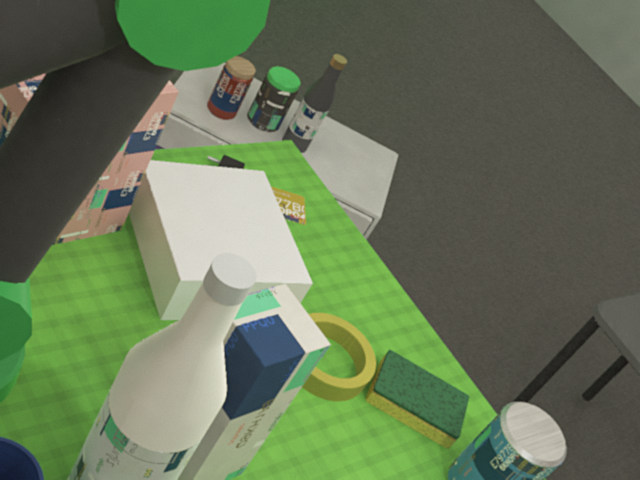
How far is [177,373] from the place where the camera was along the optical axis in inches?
24.39

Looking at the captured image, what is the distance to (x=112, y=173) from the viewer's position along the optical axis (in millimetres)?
924

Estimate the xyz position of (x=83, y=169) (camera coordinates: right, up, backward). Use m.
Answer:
(-0.162, 0.048, -0.640)

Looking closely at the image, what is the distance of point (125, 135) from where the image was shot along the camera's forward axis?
0.639m

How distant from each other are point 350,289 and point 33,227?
0.506 meters

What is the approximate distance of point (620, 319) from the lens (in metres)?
2.087

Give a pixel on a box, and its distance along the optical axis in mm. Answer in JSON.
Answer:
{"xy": [257, 380], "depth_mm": 701}

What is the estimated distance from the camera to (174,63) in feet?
1.889

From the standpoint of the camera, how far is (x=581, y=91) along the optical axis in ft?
13.540

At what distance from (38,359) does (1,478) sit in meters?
0.165

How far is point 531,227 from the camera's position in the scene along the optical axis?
122.93 inches

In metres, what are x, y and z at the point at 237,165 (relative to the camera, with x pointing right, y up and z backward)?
(-0.101, 0.091, -1.140)

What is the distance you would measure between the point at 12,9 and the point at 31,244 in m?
0.199

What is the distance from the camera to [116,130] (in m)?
0.624

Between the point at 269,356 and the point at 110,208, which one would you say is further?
the point at 110,208

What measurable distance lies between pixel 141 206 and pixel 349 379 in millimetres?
289

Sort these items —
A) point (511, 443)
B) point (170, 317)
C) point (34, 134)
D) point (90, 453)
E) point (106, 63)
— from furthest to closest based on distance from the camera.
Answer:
point (170, 317), point (511, 443), point (90, 453), point (34, 134), point (106, 63)

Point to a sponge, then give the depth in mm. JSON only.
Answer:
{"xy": [418, 399], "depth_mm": 987}

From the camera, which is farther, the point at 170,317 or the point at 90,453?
the point at 170,317
